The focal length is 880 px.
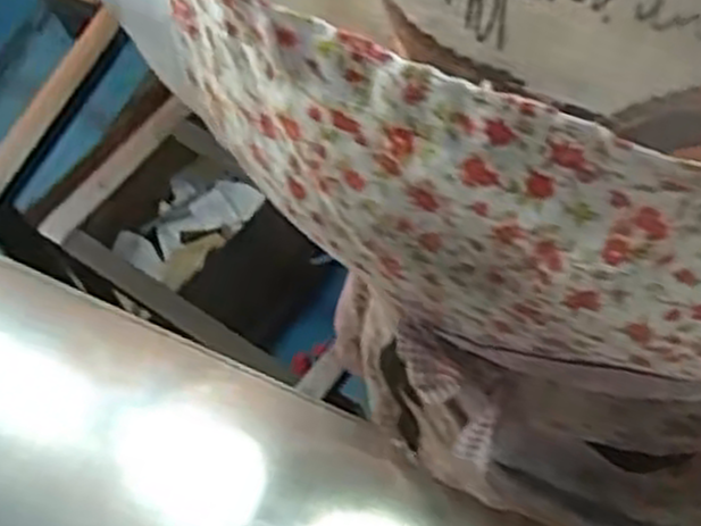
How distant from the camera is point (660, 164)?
17.2 cm

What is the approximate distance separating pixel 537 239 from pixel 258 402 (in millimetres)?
604

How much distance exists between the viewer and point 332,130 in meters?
0.224

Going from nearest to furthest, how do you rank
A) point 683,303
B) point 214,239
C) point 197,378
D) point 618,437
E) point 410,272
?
1. point 683,303
2. point 410,272
3. point 618,437
4. point 197,378
5. point 214,239

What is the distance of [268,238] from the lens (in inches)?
46.67

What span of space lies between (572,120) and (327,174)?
0.073m

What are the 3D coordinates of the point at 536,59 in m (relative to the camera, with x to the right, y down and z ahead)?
(0.042, -0.045, 0.199)

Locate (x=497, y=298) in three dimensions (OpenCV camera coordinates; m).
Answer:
(0.040, 0.009, 0.235)

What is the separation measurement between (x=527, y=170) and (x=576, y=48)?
2.8 centimetres

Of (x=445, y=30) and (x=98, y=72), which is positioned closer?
(x=445, y=30)

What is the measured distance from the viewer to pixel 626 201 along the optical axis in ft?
0.634

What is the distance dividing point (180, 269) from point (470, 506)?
704 mm

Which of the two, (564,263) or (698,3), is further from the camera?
(564,263)

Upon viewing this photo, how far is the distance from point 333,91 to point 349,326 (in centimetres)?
41.7

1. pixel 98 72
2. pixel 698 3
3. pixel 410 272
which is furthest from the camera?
pixel 98 72

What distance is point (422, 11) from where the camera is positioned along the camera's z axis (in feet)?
0.651

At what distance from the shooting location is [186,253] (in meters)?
1.288

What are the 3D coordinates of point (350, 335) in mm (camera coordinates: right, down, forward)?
(1, 53, 641)

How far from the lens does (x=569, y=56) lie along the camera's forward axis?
196mm

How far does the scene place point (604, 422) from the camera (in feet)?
1.147

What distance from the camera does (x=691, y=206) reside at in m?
0.187

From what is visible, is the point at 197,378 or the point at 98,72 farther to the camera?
the point at 98,72

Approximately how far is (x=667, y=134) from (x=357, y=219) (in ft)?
0.277
